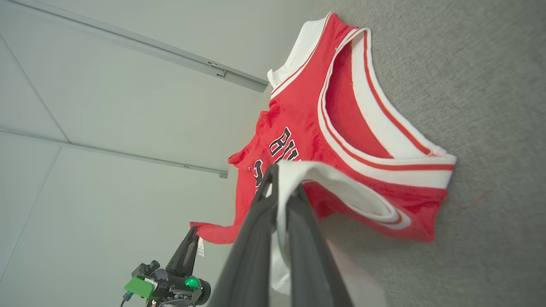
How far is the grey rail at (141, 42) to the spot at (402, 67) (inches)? 31.8
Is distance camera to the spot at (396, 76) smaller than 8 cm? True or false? False
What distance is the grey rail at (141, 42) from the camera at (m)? 0.679
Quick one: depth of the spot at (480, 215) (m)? 0.104
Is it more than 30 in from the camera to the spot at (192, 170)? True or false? True
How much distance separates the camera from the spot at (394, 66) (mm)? 155
